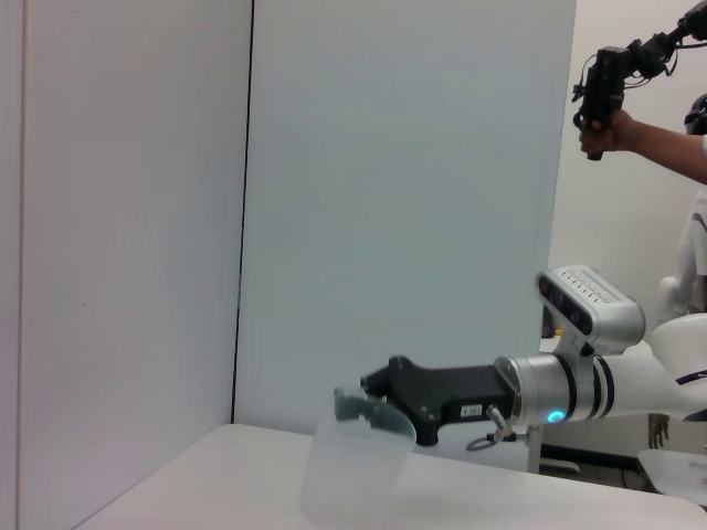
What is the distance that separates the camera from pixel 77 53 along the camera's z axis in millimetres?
570

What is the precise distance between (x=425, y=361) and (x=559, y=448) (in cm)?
198.9

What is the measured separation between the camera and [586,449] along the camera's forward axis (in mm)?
2591

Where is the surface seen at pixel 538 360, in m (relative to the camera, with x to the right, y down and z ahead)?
(0.178, 0.086, 0.626)

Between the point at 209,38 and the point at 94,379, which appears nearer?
the point at 94,379

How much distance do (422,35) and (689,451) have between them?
221.0 cm

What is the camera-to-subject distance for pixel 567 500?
749 millimetres

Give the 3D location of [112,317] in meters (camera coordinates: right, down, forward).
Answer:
(-0.225, 0.048, 0.652)

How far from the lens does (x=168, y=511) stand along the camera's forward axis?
0.671m

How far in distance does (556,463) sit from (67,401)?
7.771 feet

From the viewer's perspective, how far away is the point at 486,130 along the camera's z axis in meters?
0.809

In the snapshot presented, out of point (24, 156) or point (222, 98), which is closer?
point (24, 156)

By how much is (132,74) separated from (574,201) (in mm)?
2083

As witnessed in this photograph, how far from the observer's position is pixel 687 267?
2129 millimetres

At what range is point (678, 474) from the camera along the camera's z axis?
216.9 cm

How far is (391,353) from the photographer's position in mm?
872

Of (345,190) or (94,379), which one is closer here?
(94,379)

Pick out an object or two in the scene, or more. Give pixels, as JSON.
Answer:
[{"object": "person", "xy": [663, 137]}, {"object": "grain cup", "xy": [356, 469]}]
